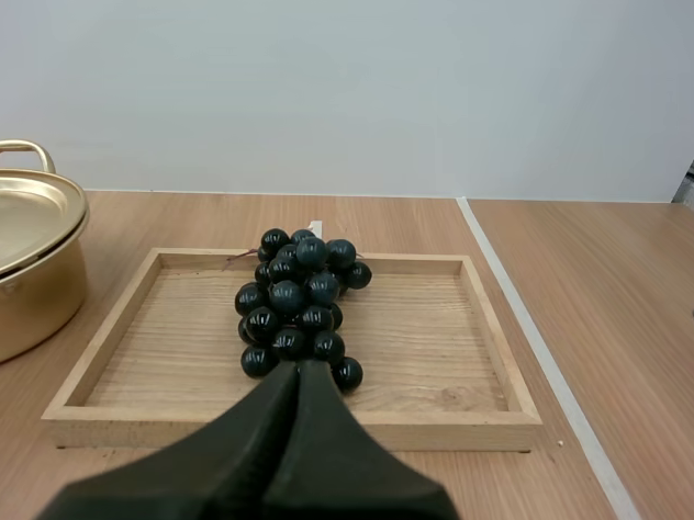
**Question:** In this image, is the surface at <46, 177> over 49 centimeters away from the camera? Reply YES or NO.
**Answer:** NO

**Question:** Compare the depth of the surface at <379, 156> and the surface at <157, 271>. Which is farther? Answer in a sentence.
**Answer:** It would be the surface at <379, 156>.

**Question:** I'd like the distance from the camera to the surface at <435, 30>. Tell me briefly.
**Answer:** Around 39.4 centimeters.

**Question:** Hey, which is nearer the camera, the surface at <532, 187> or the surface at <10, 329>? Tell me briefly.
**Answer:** The surface at <10, 329>, by the look of it.

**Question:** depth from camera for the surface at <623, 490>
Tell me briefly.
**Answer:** Estimated at 22.0 centimeters.

